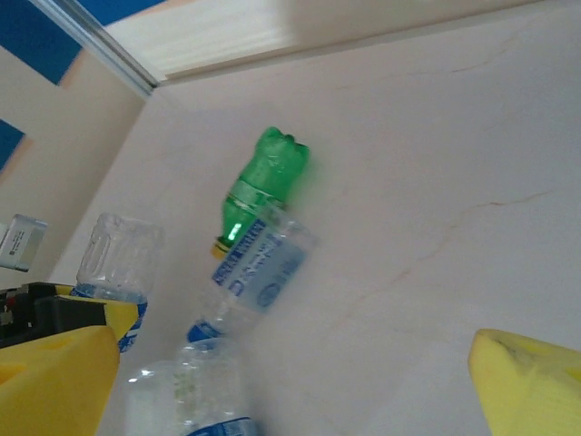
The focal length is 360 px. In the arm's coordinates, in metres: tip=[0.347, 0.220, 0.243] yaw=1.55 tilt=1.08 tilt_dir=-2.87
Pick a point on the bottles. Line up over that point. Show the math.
Bottles: pixel (259, 268)
Spot straight below the gripper: (434, 401)
Offset right in the picture ≈ -0.127 m
Offset up in the picture ≈ 0.112 m
Picture right, in the arm's axes = (cos(yaw), sin(yaw)) = (cos(1.55), sin(1.55)) = (0.021, 1.000)
Picture up, in the arm's axes = (-sin(yaw), cos(yaw)) = (-1.000, 0.021)
Move = offset right · picture right + offset up · picture up = -0.127 · (0.021, 1.000) + 0.112 · (-1.000, 0.021) = (-0.115, -0.125) m
Target = tip + move = (0.347, 0.220) + (-0.115, -0.125) = (0.232, 0.095) m
Length of the move = √((-0.115)² + (-0.125)²) = 0.170 m
Lined up before moving (within 0.02 m)? 0.170 ≥ 0.02, so no
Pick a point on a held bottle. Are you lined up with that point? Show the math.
Held bottle: pixel (113, 259)
Spot straight below the gripper: (434, 401)
Offset right in the picture ≈ -0.251 m
Offset up in the picture ≈ 0.120 m
Picture right, in the arm's axes = (cos(yaw), sin(yaw)) = (cos(1.55), sin(1.55)) = (0.021, 1.000)
Picture up, in the arm's axes = (-sin(yaw), cos(yaw)) = (-1.000, 0.021)
Move = offset right · picture right + offset up · picture up = -0.251 · (0.021, 1.000) + 0.120 · (-1.000, 0.021) = (-0.125, -0.248) m
Target = tip + move = (0.347, 0.220) + (-0.125, -0.248) = (0.222, -0.028) m
Length of the move = √((-0.125)² + (-0.248)²) = 0.278 m
Lined up (within 0.02 m)? 0.278 ≥ 0.02, so no
